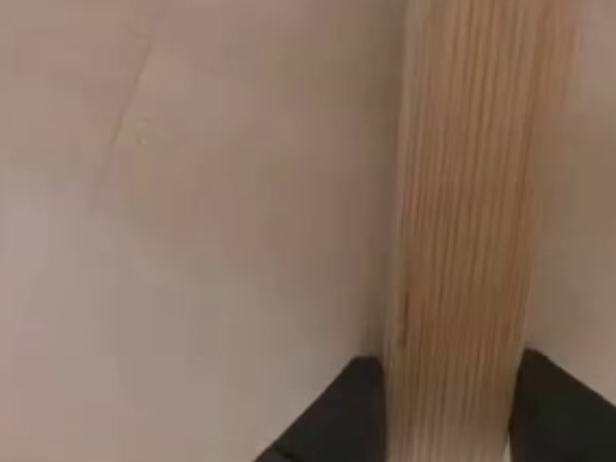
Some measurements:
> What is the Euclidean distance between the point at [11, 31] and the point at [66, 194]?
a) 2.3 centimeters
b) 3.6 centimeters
a) 2.3 centimeters
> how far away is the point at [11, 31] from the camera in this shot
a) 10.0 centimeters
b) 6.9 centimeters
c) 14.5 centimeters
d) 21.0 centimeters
a) 10.0 centimeters
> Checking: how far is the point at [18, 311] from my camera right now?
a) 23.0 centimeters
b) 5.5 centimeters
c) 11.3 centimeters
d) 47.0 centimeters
c) 11.3 centimeters
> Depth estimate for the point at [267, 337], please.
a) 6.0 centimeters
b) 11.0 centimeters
b) 11.0 centimeters
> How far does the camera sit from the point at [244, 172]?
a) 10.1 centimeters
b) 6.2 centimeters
a) 10.1 centimeters
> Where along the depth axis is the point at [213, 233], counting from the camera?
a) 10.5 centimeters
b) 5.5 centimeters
a) 10.5 centimeters
